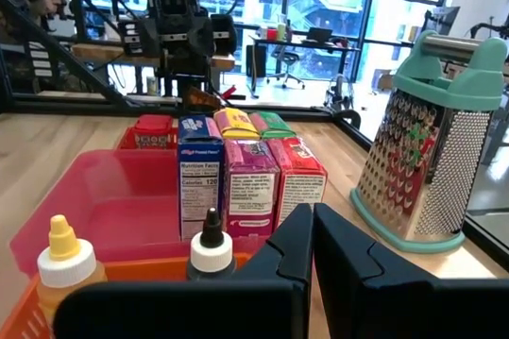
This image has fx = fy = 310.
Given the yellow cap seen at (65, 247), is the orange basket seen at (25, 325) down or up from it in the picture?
Down
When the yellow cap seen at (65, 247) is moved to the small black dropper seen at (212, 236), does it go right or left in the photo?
Right
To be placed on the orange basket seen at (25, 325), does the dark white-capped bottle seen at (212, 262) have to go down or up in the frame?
Down
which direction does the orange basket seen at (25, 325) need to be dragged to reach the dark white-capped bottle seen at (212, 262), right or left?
Right
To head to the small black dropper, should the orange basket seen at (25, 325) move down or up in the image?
Up
